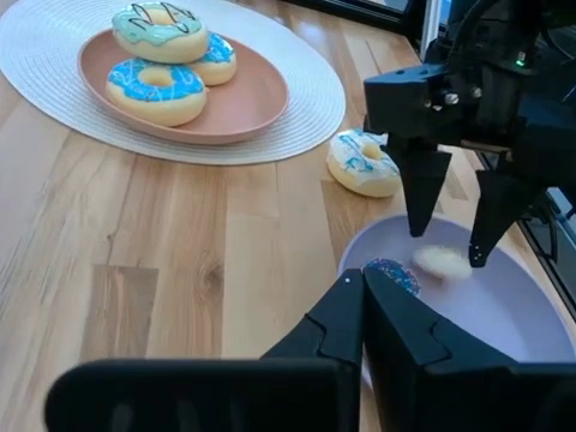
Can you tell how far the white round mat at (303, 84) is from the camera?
0.491m.
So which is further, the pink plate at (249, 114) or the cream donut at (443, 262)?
The pink plate.
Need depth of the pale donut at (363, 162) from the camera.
0.363m.
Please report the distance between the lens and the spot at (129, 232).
0.289m.
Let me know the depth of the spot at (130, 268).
0.270m.
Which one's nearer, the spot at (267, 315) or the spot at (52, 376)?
The spot at (52, 376).
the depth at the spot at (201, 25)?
0.382m.
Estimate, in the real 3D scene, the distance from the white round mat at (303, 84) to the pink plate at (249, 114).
0.122m.
